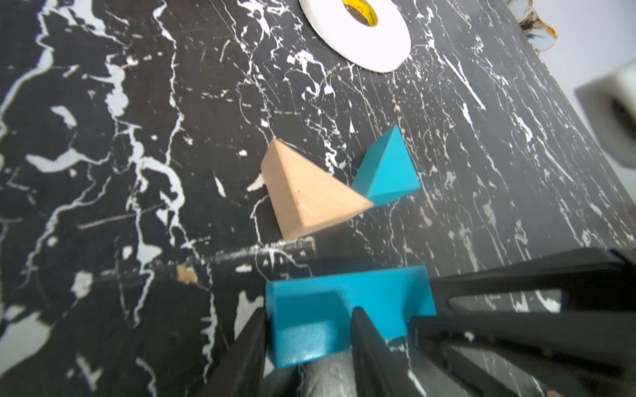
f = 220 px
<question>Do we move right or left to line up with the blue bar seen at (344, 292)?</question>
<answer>Right</answer>
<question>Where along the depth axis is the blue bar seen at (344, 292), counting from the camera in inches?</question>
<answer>3.6in</answer>
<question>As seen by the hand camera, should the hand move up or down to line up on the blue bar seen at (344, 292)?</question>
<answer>Up</answer>
